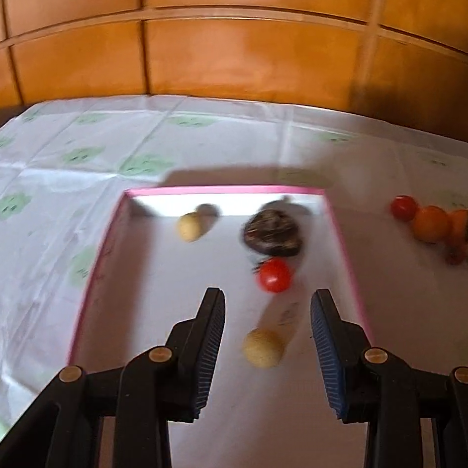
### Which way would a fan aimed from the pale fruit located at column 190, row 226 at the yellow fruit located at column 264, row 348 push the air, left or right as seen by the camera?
right

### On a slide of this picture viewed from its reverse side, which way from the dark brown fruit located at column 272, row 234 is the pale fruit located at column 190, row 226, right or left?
right

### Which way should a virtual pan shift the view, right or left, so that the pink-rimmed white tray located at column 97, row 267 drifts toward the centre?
left

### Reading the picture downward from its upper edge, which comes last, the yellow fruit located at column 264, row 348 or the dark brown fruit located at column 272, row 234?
the yellow fruit

